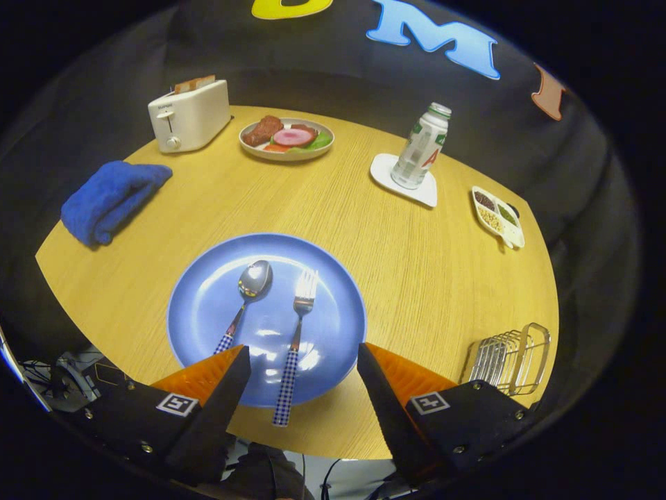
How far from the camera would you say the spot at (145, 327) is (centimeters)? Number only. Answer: 17.2
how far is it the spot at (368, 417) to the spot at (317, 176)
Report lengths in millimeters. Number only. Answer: 404
